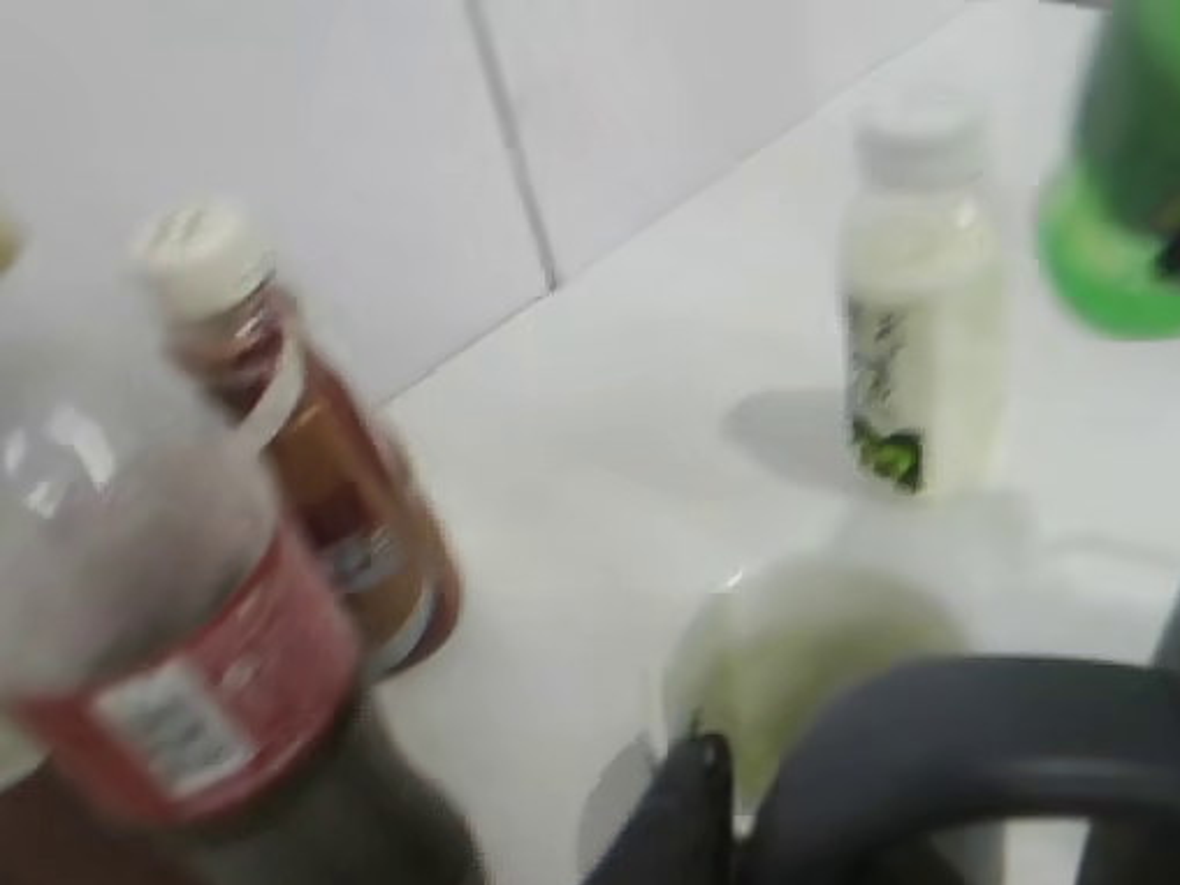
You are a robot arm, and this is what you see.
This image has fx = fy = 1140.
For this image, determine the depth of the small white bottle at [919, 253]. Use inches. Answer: 13.5 in
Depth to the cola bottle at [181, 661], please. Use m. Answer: 0.204 m
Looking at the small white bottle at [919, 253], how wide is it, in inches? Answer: 2.0 in
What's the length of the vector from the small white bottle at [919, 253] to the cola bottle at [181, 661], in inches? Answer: 9.1 in
